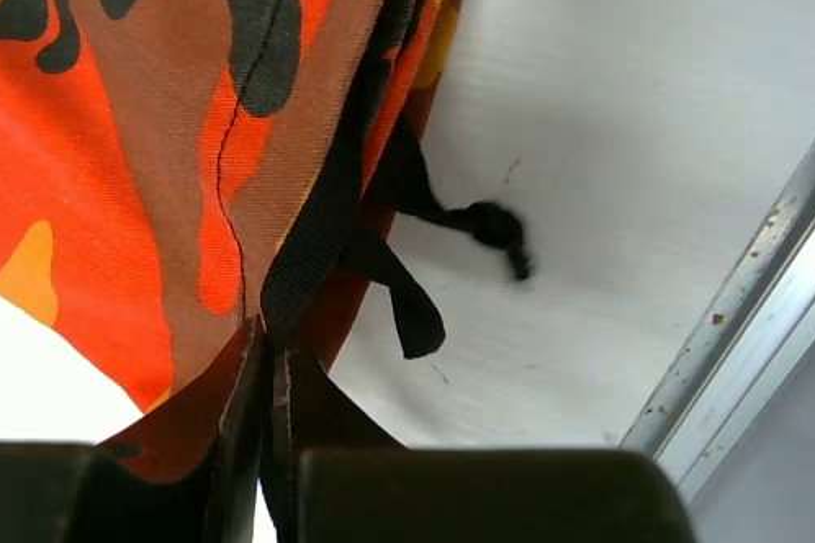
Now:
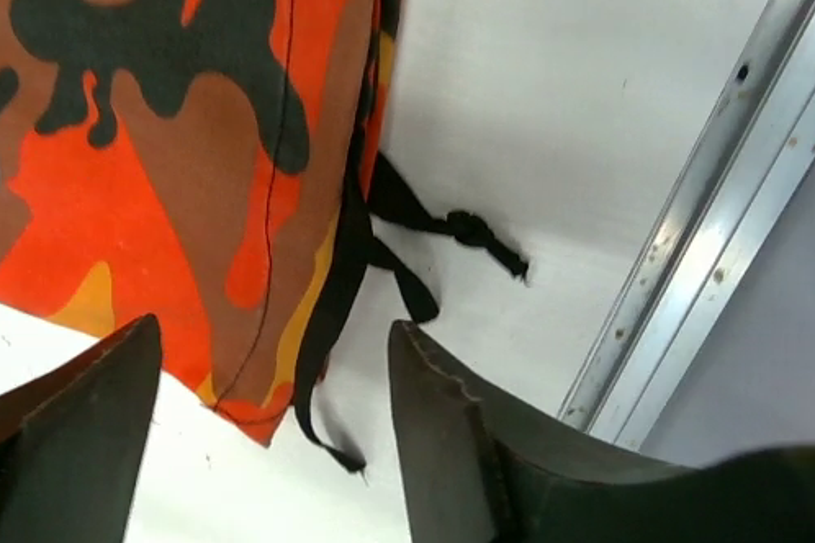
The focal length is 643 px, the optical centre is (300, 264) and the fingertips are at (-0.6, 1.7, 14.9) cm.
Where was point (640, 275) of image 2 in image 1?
[753, 248]
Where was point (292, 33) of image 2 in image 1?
out of view
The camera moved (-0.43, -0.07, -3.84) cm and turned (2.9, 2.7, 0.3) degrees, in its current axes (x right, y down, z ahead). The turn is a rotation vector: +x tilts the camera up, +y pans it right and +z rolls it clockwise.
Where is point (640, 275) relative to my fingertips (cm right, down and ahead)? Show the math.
Same point in image 1: (753, 248)
Lens distortion: small
With the camera's turn undone = (753, 248) rotated by (-2.9, -2.7, -0.3) degrees = (709, 278)
Disparity in x = 709 - 640 = 69 px
Pixels from centre = 709 - 300 = 409 px
Depth = (focal length * move right - pixels from centre * move ahead) / disparity = (643 * (-0.43) - 409 * (-3.84)) / 69 = (-276.49 - (-1570.56)) / 69 = 1294.07 / 69 = 18.8 cm
Right of the camera = (x - centre x) * depth / focal length = (640 - 300) * 18.8 / 643 = 9.9 cm
Down from the camera = (y - centre y) * depth / focal length = (275 - 264) * 18.8 / 643 = 0.3 cm
Offset = (right, down, depth) - fingertips = (9.9, 0.3, 18.8) - (-0.6, 1.7, 14.9) = (10.5, -1.4, 3.9) cm
Is that point where the fingertips would close? no
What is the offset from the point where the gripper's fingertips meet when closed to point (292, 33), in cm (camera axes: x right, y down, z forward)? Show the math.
Same point in image 1: out of view, so can't triangulate
Depth by eye: about 18.3 cm
Right of the camera = (x - centre x) * depth / focal length = (292 - 300) * 18.3 / 643 = -0.2 cm
Down from the camera = (y - centre y) * depth / focal length = (33 - 264) * 18.3 / 643 = -6.6 cm
Offset = (right, down, depth) - fingertips = (-0.2, -6.6, 18.3) - (-0.6, 1.7, 14.9) = (0.4, -8.3, 3.4) cm
Is that point where the fingertips would close? no
